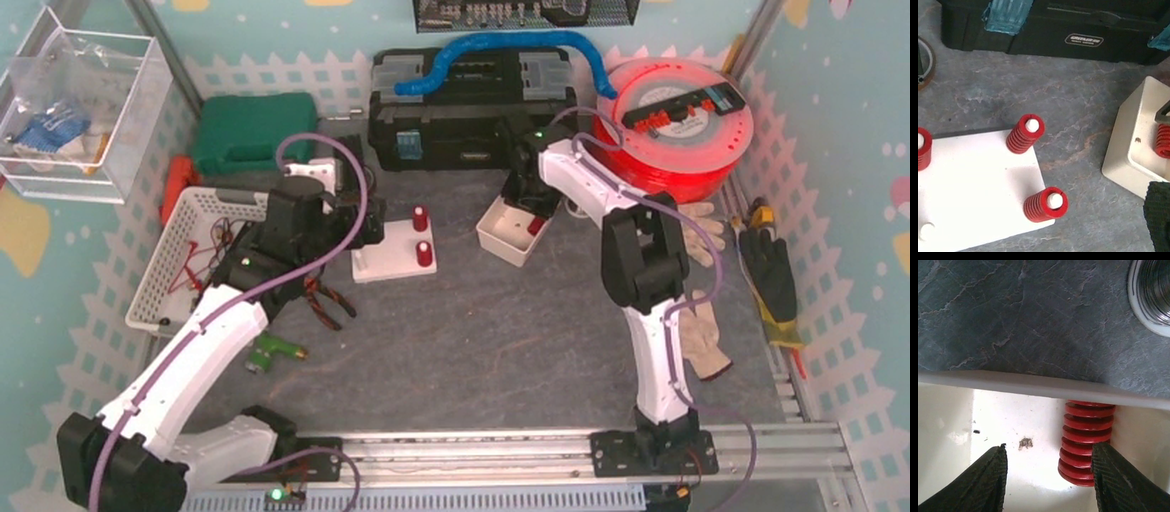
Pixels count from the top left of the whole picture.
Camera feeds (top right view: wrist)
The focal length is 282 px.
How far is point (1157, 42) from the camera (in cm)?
42.5
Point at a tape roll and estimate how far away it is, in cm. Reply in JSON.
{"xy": [929, 60], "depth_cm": 36.3}
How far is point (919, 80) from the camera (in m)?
0.34
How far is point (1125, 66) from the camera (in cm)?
50.0
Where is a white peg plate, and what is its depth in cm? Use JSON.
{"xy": [971, 196], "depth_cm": 30.3}
